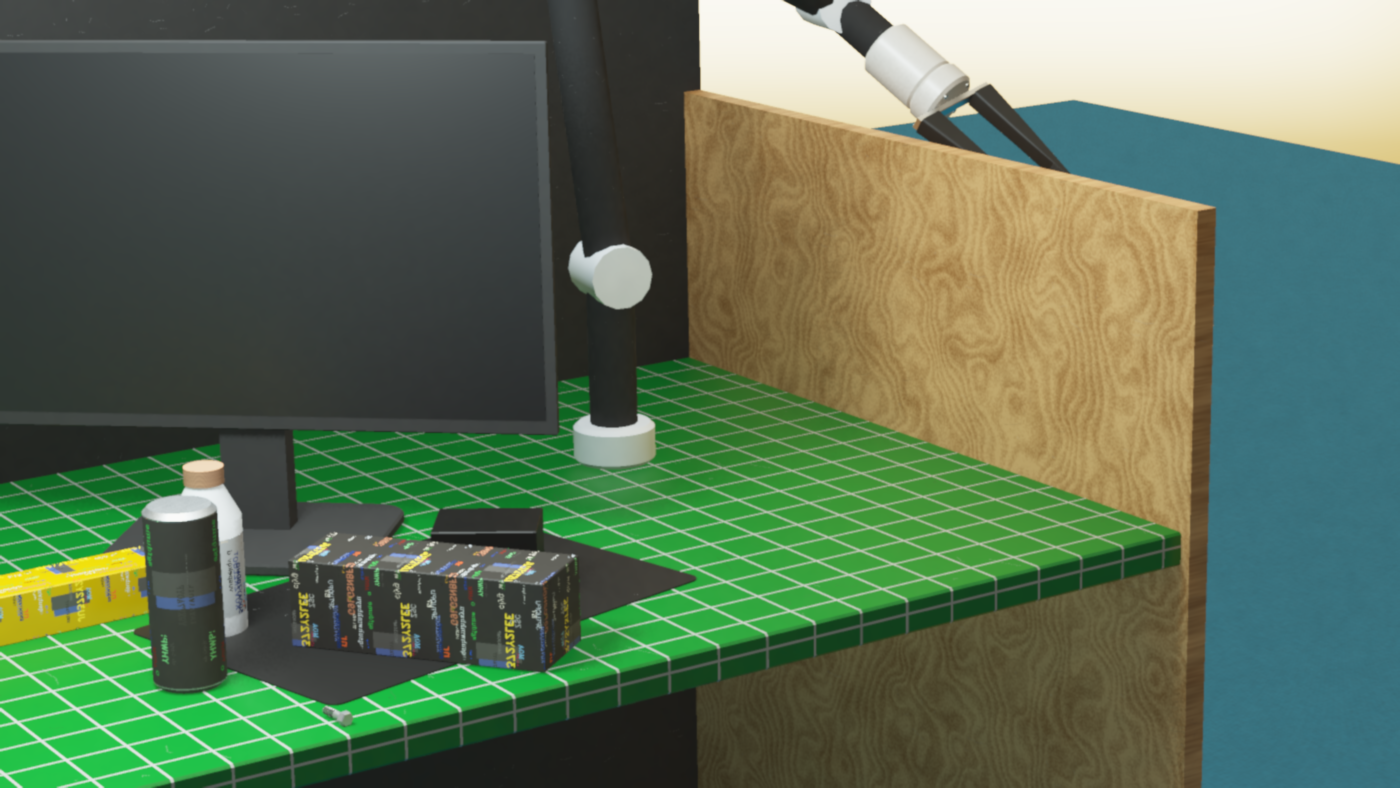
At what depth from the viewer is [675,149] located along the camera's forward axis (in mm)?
3046

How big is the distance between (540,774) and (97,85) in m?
0.965

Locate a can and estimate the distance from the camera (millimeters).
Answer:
[184,594], 2181 millimeters

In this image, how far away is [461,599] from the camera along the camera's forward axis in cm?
223.5

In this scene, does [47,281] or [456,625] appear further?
[47,281]

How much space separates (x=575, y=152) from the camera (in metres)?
2.666

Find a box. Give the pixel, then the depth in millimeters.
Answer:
[435,601], 2243 millimeters

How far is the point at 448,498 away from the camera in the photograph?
2.653m

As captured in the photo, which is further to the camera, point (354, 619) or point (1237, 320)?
point (1237, 320)

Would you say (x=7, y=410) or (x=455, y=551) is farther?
(x=7, y=410)

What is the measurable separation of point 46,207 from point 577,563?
55.4cm

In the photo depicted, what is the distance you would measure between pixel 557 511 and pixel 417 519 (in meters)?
0.118

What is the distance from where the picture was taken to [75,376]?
8.256 ft

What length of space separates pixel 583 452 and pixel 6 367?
513mm

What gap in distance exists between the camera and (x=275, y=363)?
249.0 centimetres

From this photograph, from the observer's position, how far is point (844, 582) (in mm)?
2416

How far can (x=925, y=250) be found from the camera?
9.026 ft

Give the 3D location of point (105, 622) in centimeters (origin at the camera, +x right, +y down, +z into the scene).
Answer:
(-45.2, 17.4, 235.5)

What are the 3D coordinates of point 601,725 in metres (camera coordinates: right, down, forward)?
(-0.100, 0.337, 3.142)
